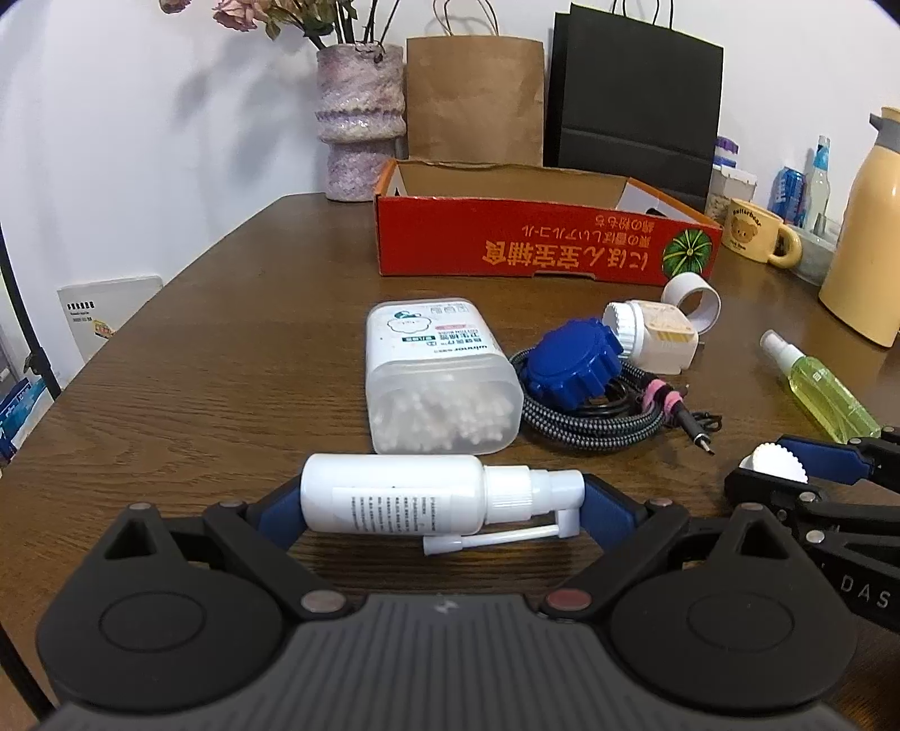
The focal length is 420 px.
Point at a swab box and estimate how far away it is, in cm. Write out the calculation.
Location: (439, 377)
Edge pixels: (365, 376), (517, 376)
Size in pixels = 517 − 365 = 152 px
True size ≈ 6.4 cm
Depth = focal length × true size / size in pixels = 420 × 6.4 / 152 = 17.7 cm
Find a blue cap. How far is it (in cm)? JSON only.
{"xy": [571, 360], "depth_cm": 19.7}
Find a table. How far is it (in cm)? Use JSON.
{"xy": [225, 365], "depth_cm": 24.2}
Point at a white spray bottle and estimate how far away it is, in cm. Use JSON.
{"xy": [394, 500], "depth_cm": 12.0}
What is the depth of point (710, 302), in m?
0.284
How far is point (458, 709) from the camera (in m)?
0.037
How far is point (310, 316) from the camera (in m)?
0.295
